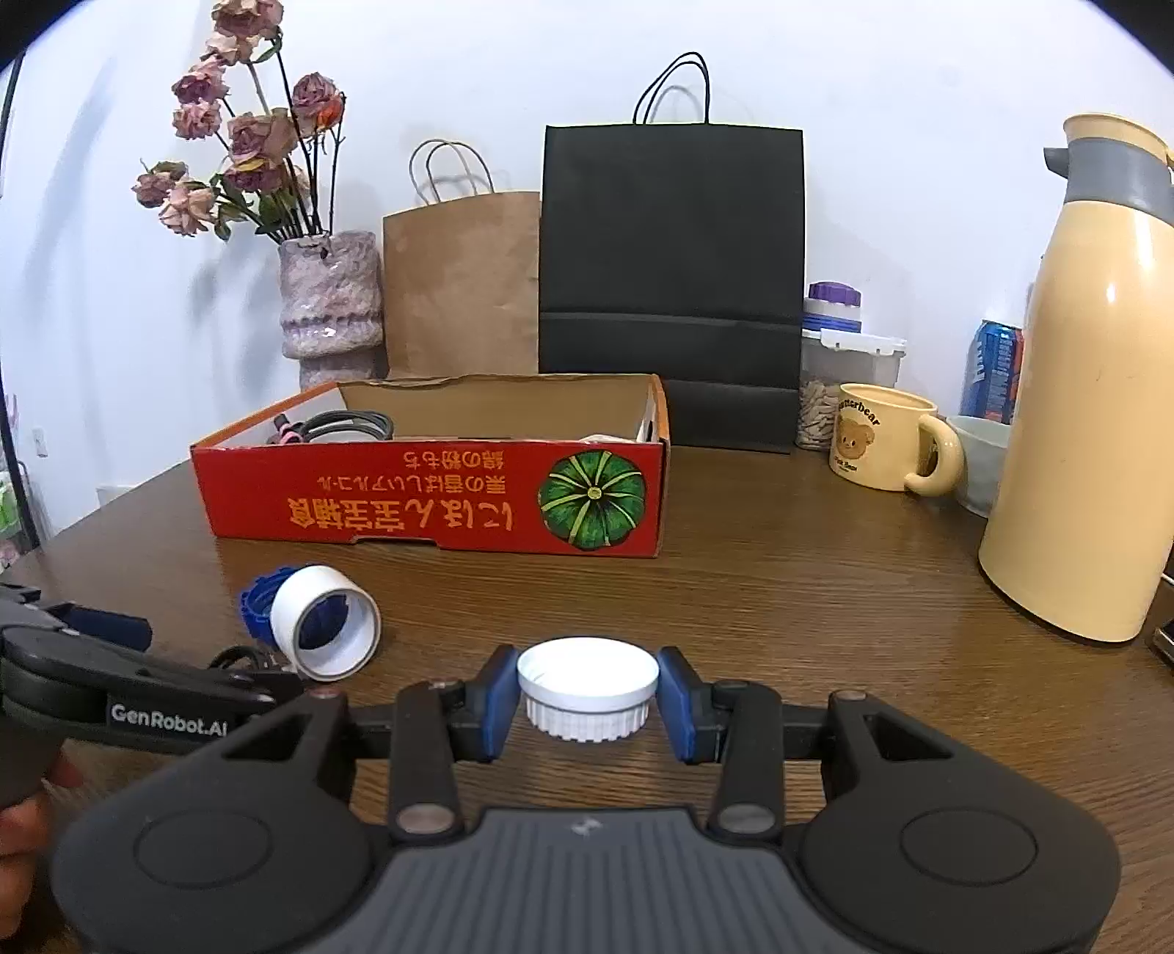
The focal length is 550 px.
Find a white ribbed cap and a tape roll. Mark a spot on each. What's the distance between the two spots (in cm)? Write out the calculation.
White ribbed cap: at (588, 687), depth ≈ 12.1 cm
Tape roll: at (327, 624), depth ≈ 22.0 cm
Offset across the image ≈ 11.6 cm
Depth offset = 22.0 − 12.1 = 9.9 cm
Distance = √(offset across the image² + depth offset²) = √(11.6² + 9.9²) = 15.3 cm
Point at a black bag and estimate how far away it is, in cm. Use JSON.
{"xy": [672, 287], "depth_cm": 46.5}
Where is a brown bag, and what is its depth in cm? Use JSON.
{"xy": [463, 287], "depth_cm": 54.4}
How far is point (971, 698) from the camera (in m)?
0.193
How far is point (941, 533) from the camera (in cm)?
34.4
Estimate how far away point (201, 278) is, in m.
0.660
